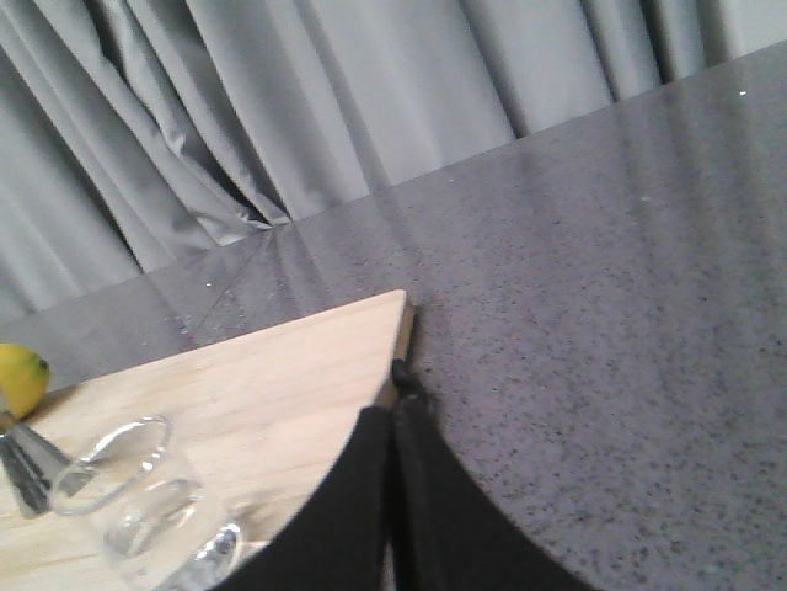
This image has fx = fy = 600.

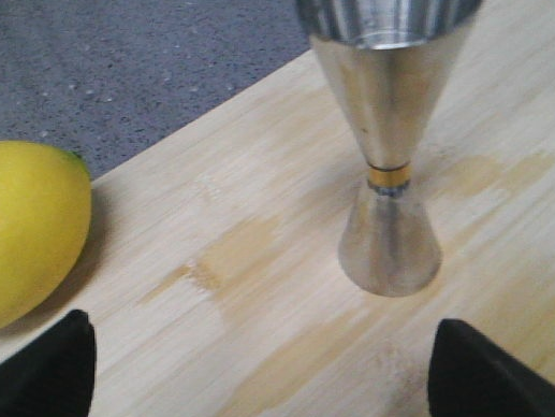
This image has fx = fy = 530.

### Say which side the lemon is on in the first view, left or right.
left

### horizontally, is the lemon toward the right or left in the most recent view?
left

